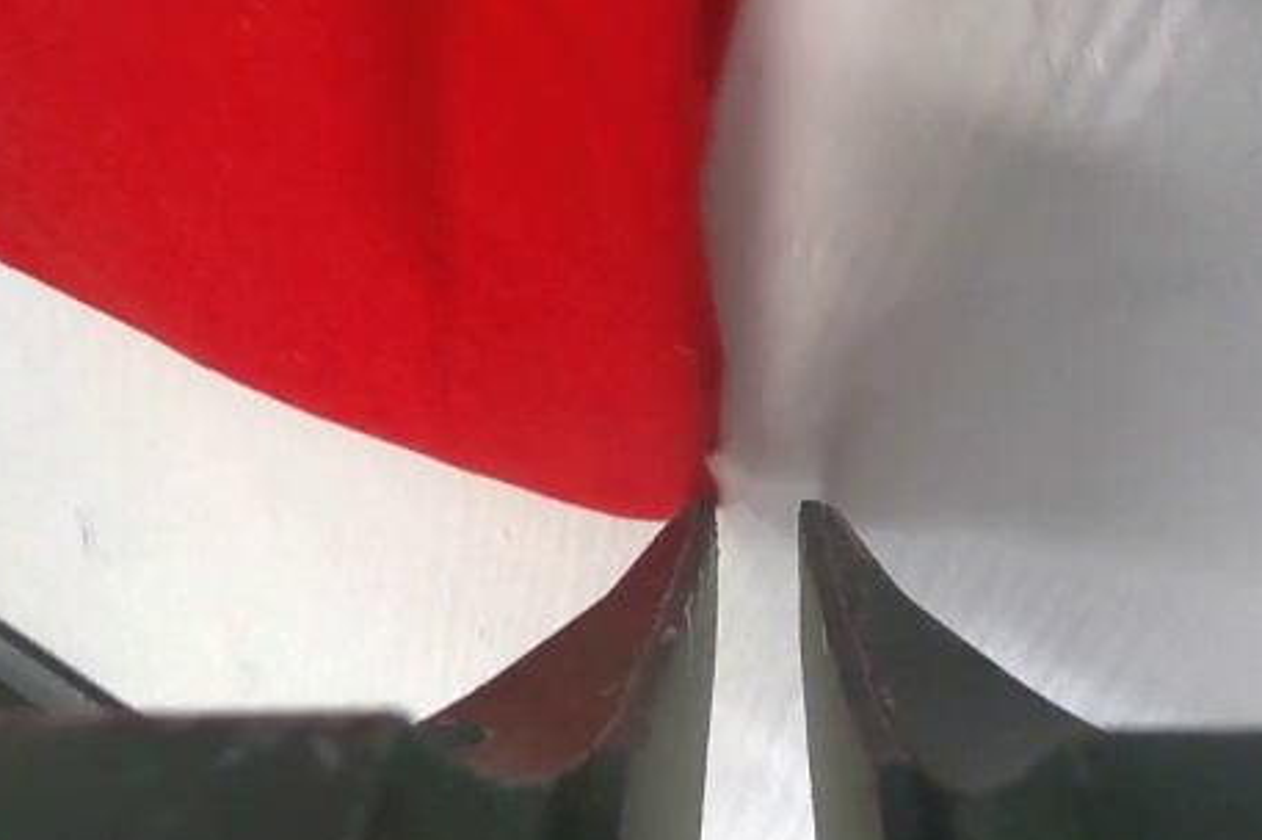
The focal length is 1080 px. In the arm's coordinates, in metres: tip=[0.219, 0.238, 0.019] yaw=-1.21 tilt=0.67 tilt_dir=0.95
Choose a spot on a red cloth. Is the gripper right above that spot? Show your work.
Red cloth: at (305, 42)
Going straight down, the gripper lands at: (774, 512)
Offset right in the picture: about -0.070 m
Offset up in the picture: about 0.064 m
Picture right, in the arm's axes = (cos(yaw), sin(yaw)) = (cos(-1.21), sin(-1.21)) = (0.353, -0.936)
Picture up, in the arm's axes = (-sin(yaw), cos(yaw)) = (0.936, 0.353)
Move = offset right * picture right + offset up * picture up = -0.070 * (0.353, -0.936) + 0.064 * (0.936, 0.353) = (0.035, 0.088) m
Goal = tip + move = (0.219, 0.238) + (0.035, 0.088) = (0.254, 0.326) m
Distance to move = sqrt(0.035^2 + 0.088^2) = 0.095 m
Lined up (within 0.02 m)? 0.095 >= 0.02, so no
